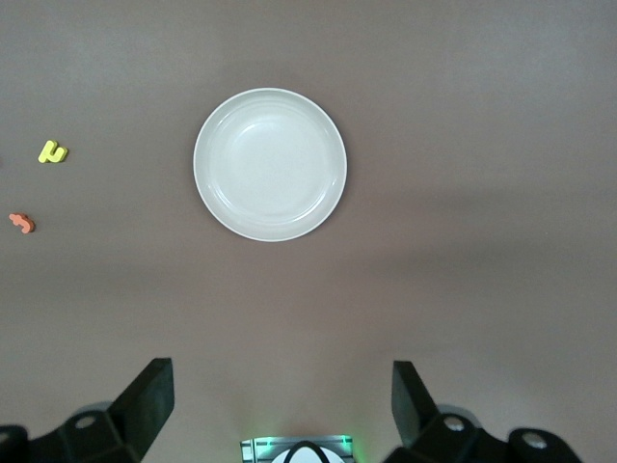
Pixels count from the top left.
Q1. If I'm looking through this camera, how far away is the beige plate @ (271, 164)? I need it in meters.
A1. 0.503 m.

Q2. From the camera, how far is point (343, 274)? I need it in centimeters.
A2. 55.7 cm.

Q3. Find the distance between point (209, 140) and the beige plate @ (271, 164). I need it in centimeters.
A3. 8.5 cm.

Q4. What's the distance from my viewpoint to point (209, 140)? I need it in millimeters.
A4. 483 mm.

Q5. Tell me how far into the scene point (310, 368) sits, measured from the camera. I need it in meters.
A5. 0.605 m.

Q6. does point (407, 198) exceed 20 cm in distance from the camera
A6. Yes.

